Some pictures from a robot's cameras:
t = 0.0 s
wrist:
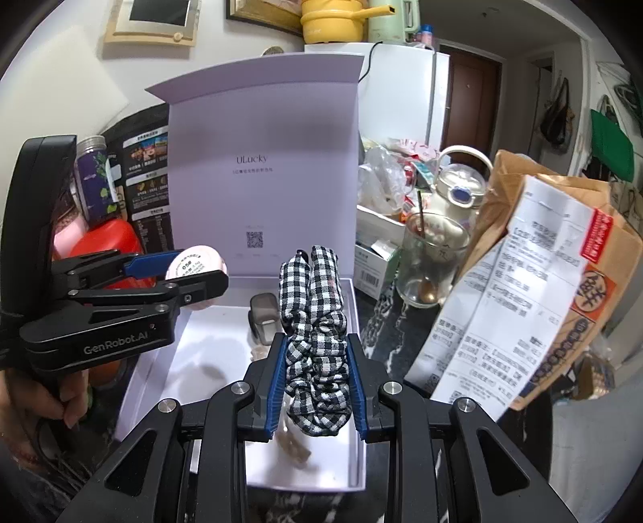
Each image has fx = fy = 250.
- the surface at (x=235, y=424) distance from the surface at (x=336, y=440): 18 centimeters
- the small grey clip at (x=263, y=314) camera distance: 26 centimeters
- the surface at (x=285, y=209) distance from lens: 25 centimeters
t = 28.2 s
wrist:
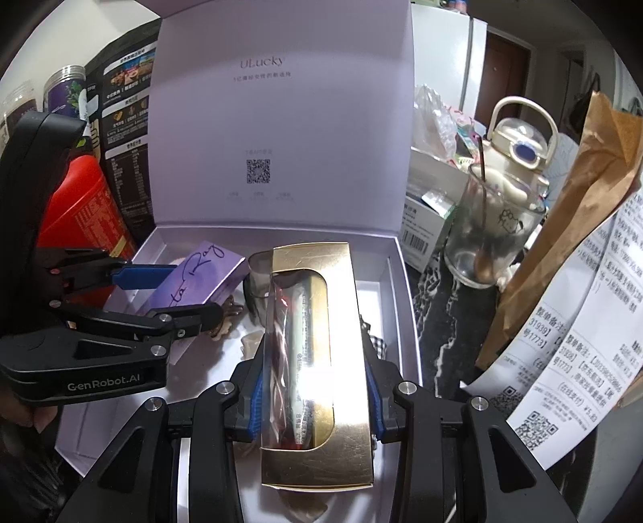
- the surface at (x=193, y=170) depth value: 17 centimeters
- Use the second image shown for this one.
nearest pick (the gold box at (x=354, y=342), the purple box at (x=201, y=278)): the gold box
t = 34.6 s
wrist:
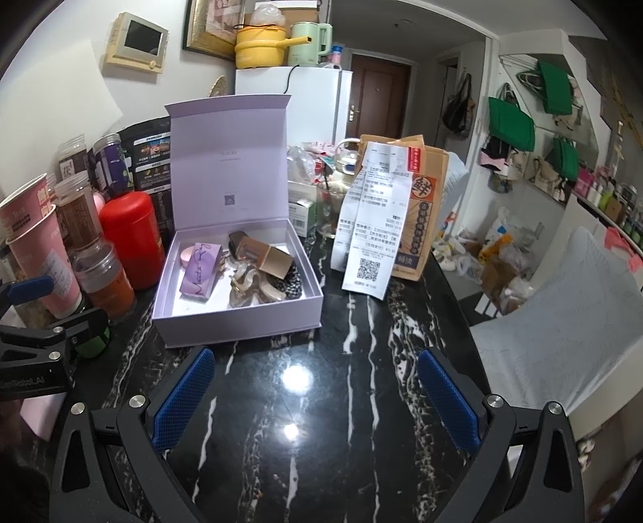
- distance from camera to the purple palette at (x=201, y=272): 36 centimeters
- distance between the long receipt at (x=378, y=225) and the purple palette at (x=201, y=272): 29 centimeters
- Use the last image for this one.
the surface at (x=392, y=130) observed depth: 325 centimeters
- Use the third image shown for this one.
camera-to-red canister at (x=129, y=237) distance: 30 centimeters
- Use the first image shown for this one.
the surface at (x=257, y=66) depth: 17 centimeters
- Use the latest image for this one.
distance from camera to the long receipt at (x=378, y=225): 38 centimeters
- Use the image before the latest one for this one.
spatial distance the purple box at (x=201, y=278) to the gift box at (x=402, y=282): 14 centimeters
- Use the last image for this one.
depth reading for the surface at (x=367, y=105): 305 centimeters
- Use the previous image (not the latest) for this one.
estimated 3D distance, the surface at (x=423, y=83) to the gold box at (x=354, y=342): 81 centimeters
